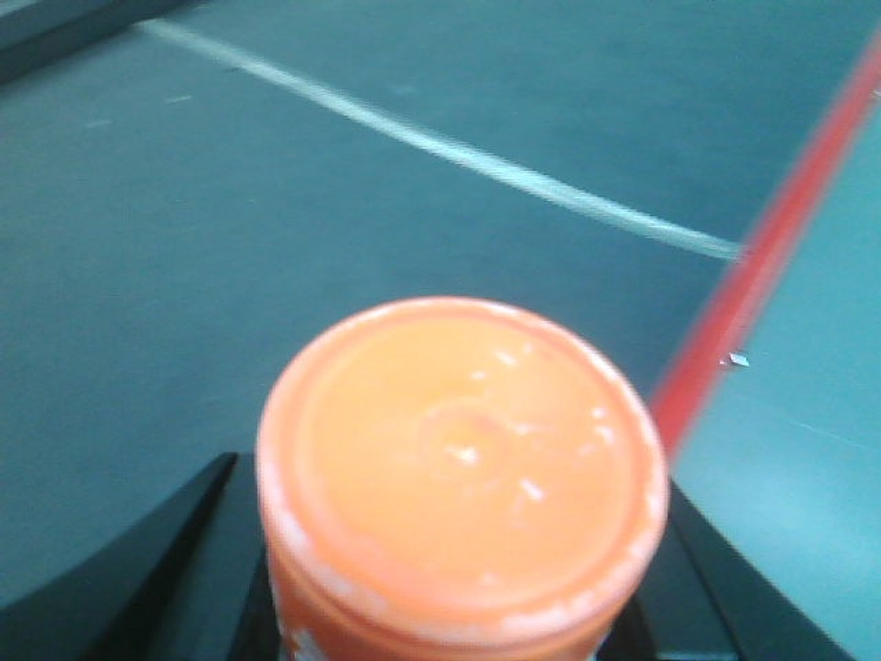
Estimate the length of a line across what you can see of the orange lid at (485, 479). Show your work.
Actual size ≈ 5.0 cm
Endpoints: (258, 479), (668, 479)
Size in the image = 668 - 258 = 410 px
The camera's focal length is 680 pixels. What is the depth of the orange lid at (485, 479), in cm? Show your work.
Depth = focal length · actual size / size in the image = 680 · 5.0 / 410 = 8.3 cm
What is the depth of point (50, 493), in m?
0.471
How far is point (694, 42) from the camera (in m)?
0.915
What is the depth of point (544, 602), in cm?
7.1
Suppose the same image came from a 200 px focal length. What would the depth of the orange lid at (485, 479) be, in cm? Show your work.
Depth = focal length · actual size / size in the image = 200 · 5.0 / 410 = 2.4 cm
